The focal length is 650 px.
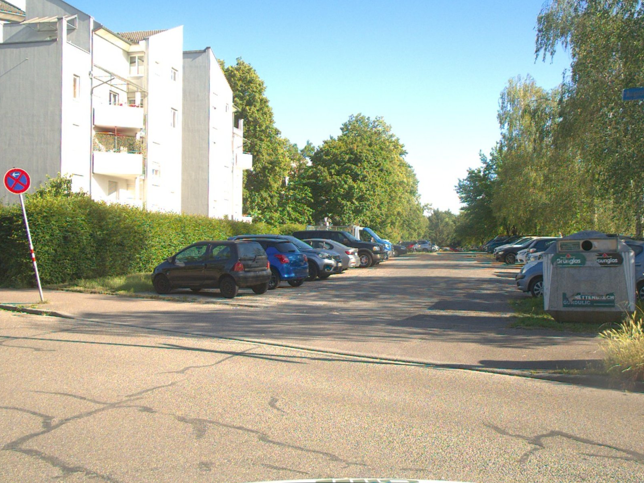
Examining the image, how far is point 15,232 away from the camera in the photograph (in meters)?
21.0

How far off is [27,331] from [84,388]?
518 cm

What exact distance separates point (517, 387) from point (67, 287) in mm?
16054

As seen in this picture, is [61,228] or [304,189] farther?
[304,189]

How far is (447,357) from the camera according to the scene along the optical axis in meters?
9.29

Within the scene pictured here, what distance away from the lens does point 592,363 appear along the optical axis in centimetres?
820

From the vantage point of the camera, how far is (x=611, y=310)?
11012mm

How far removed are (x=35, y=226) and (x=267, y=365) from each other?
14448 millimetres

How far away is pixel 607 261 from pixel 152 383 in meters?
7.67

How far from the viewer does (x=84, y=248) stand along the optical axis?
22.1 m

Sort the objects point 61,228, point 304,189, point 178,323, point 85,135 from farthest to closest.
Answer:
1. point 304,189
2. point 85,135
3. point 61,228
4. point 178,323

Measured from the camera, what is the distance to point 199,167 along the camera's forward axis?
173ft

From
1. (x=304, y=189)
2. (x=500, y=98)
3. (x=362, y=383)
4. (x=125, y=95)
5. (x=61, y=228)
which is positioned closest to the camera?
(x=362, y=383)

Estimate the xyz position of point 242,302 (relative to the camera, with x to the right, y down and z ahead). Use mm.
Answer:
(-1926, 1397, 15741)

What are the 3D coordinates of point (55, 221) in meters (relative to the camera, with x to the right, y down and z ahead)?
(-8.64, -0.61, 21.24)

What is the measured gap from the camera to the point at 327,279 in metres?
23.4

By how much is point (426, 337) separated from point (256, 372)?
12.6 feet

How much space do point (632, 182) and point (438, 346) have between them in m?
10.5

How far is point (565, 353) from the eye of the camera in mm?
9161

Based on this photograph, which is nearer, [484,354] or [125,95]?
[484,354]

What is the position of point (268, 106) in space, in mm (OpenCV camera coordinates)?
(-5984, -14436, 72695)

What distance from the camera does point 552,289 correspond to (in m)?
11.4

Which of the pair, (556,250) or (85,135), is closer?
(556,250)
